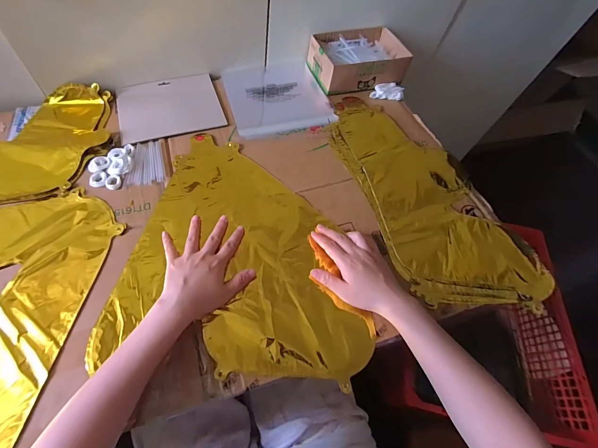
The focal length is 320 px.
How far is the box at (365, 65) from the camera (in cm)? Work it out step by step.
Edges: (307, 66), (412, 54)
Actual span ≈ 23.0 cm
Span in the image = √((412 − 307)² + (66 − 54)²) = 106 px
Distance = focal length × actual span ÷ span in the image = 320 × 23.0 ÷ 106 = 69.4 cm
